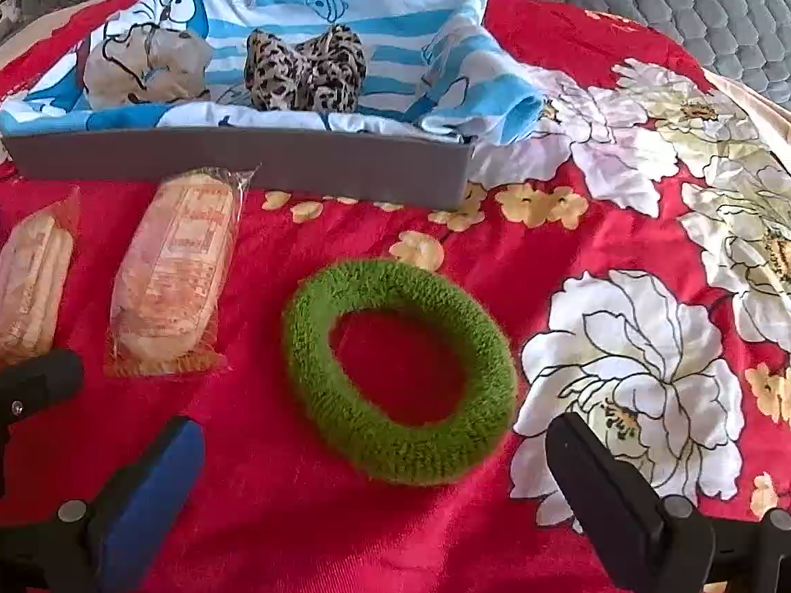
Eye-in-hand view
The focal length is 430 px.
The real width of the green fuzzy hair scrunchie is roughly 6.4 cm.
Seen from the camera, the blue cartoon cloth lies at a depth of 18.8 cm.
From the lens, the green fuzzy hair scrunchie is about 10.8 cm away.
